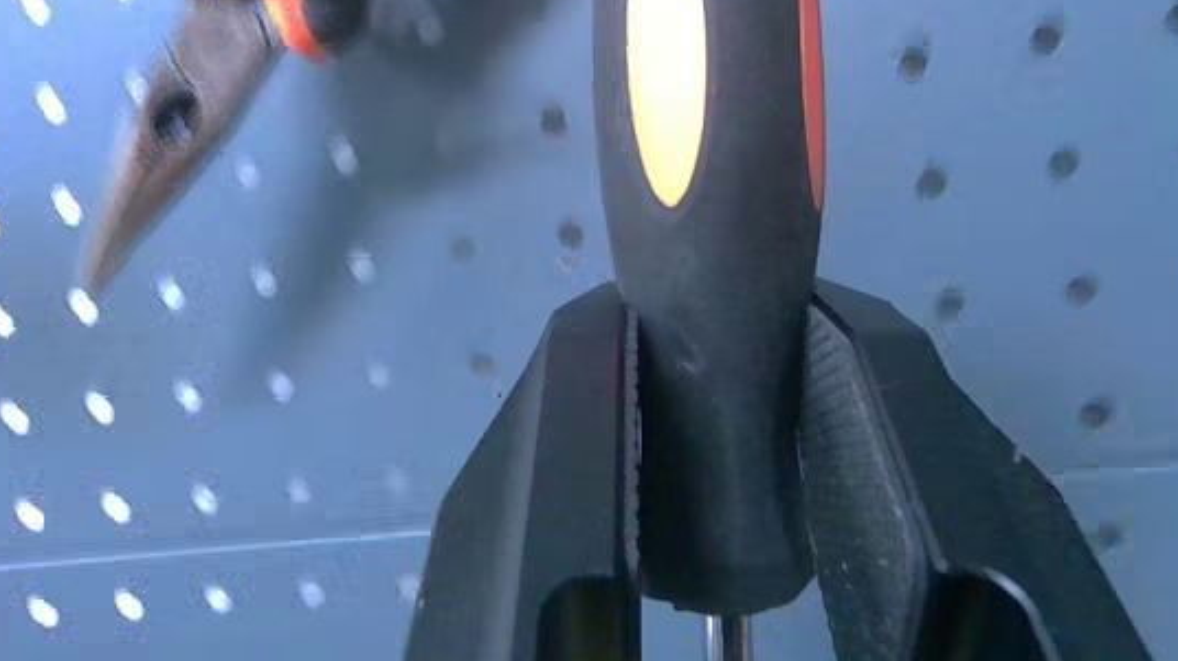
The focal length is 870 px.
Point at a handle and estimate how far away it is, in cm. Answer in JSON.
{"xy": [708, 29], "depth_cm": 8.0}
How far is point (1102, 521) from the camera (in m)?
0.173
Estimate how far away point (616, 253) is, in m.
0.086
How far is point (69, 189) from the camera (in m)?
0.181
